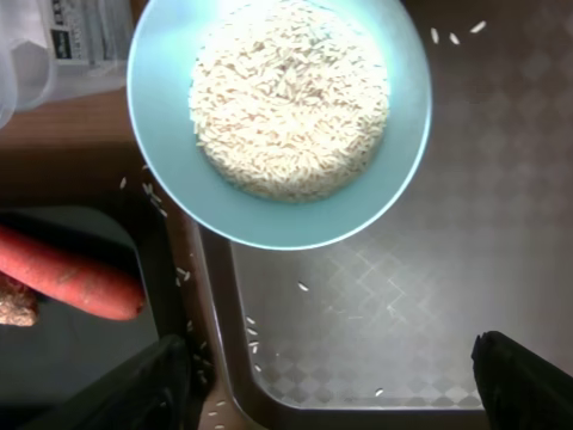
Let me know the depth of the carrot. Use centimeters. Reply in plain English.
=> The depth of the carrot is 21.2 centimeters.
Measure the sideways offset of the light-blue cup from the jaws. Use centimeters. Reply in plain English.
=> The arm's lateral step to align the jaws with the light-blue cup is 2.8 centimeters to the left.
Lateral shift needed to align the end effector with the carrot? Use centimeters. Reply in plain English.
=> Seen from the wrist camera, the carrot is offset from the fingertips by 14.5 centimeters to the left.
Along the gripper's pointing direction, how far is the fingertip plane from the light-blue cup? Use centimeters. Reply in plain English.
=> Projected onto the approach axis, the distance from the fingertips to the light-blue cup comes to 9.1 centimeters.
